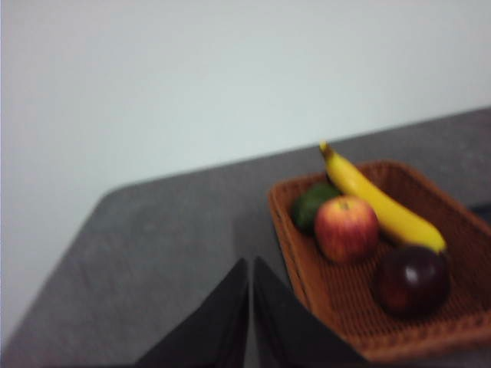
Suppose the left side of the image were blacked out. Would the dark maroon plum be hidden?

no

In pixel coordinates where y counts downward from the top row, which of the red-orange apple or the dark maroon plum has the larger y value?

the dark maroon plum

